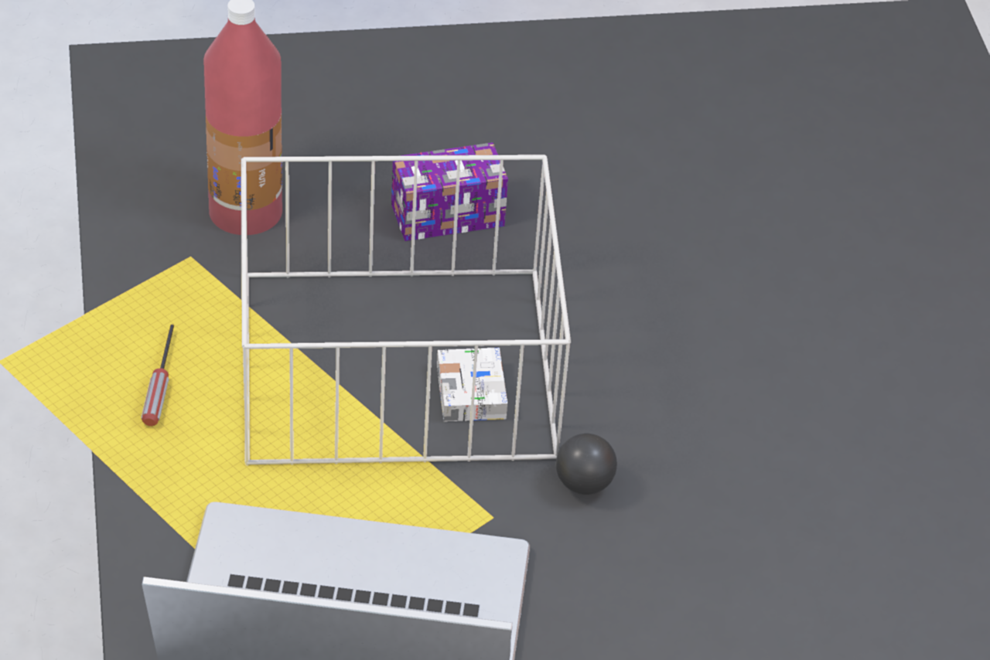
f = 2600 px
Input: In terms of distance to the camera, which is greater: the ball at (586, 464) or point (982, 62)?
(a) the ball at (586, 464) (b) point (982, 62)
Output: b
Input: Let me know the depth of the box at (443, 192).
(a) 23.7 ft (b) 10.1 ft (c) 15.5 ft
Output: b
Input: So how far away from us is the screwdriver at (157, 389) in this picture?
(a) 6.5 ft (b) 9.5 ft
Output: b
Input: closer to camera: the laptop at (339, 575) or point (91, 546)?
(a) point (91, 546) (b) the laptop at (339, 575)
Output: b
